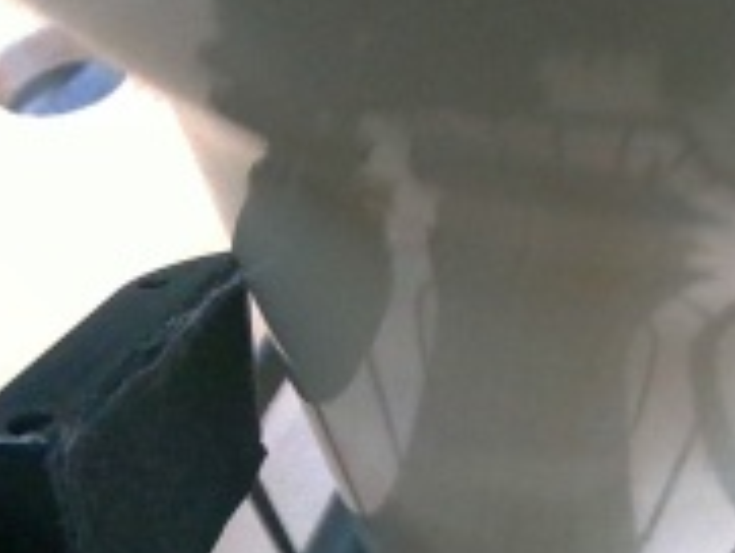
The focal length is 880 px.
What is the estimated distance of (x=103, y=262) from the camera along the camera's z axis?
282 millimetres

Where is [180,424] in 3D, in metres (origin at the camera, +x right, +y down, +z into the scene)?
(-0.016, 0.013, 0.084)

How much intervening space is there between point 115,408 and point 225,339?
0.017m

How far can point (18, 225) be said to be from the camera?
0.296 metres

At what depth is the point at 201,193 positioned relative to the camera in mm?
297

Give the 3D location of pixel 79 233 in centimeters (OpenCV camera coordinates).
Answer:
(-8.7, -1.3, 29.1)

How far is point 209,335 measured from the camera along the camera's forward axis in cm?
8.7

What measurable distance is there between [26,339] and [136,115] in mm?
91

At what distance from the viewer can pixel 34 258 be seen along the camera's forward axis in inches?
11.31

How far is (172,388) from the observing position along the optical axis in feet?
0.270

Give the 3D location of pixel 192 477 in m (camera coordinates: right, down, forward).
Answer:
(-0.016, 0.019, 0.086)

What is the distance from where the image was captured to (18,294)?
279 millimetres

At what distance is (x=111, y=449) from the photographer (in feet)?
0.245

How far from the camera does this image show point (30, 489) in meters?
0.070

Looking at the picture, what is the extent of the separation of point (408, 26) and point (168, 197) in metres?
0.263
